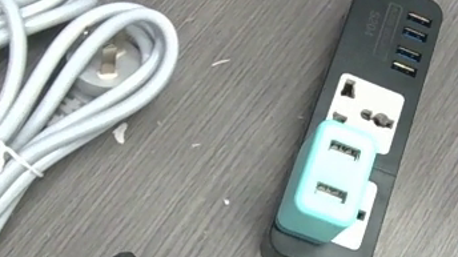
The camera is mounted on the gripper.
the teal plug width (real): 2.8 cm
the teal plug end-to-end length: 4.8 cm
more distant of the black power strip / the teal plug: the black power strip
